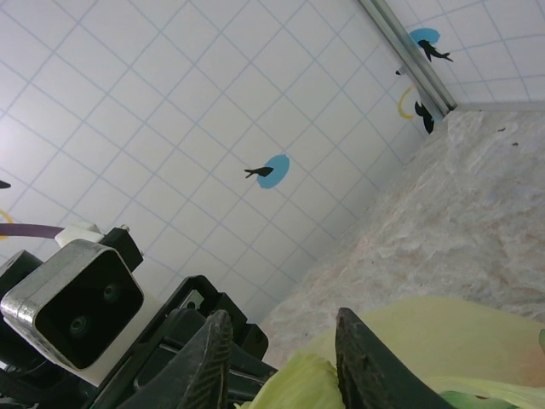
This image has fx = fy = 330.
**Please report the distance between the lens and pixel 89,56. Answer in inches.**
Approximately 22.3 in.

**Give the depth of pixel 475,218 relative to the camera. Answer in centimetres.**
Approximately 49.5 cm.

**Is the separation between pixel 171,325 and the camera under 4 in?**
No.

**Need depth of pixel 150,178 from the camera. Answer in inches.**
Approximately 25.5 in.

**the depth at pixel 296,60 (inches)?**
Approximately 26.0 in.

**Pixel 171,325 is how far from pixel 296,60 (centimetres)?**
Approximately 60.9 cm.

